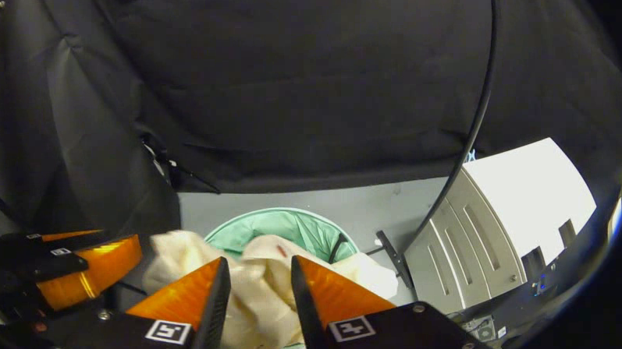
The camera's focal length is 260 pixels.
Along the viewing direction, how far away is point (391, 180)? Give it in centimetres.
122 cm.
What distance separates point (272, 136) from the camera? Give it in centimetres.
96 cm.
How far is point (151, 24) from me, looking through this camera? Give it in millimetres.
531 mm.
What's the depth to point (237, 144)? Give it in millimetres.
965 mm.
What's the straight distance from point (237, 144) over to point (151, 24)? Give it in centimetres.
62 cm.
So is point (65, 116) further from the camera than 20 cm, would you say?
Yes.
